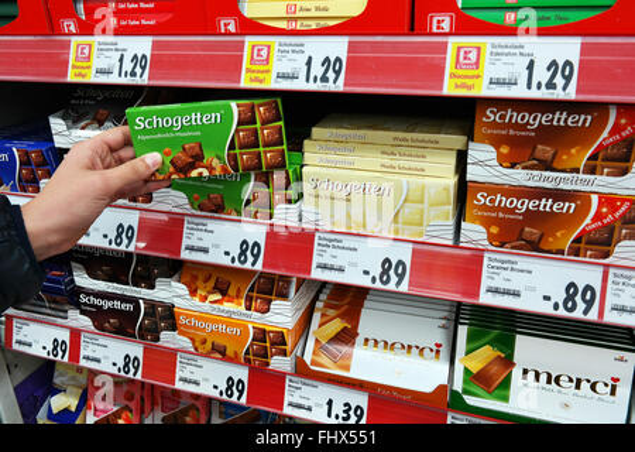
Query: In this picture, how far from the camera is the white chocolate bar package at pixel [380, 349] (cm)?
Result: 70.6 centimeters from the camera.
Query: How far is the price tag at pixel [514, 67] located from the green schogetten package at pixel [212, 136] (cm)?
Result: About 27.6 centimeters apart.
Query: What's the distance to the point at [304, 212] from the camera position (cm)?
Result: I'd estimate 65.6 centimeters.
